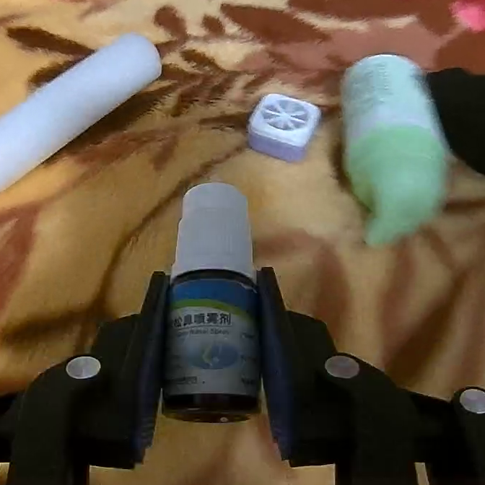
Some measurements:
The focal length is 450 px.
To increase the gap between the white paper roll and the small dark nasal spray bottle located at <212, 331> by moving only the white paper roll, do I sweep it left or right in the image? Answer: Left.
To focus on the small dark nasal spray bottle located at <212, 331> instead of the white paper roll, should a photographer set the lens farther or nearer? Answer: Nearer.
If a spotlight sweeping sideways lit the small dark nasal spray bottle located at <212, 331> first and then the white paper roll, which way was it moving, right or left? Answer: Left.
Relative to the white paper roll, does the small dark nasal spray bottle located at <212, 331> belong to the background or the foreground of the shot? Answer: The foreground.
After a quarter turn clockwise of the image, which of the white paper roll or the small dark nasal spray bottle located at <212, 331> lies closer to the right edge? Answer: The white paper roll.
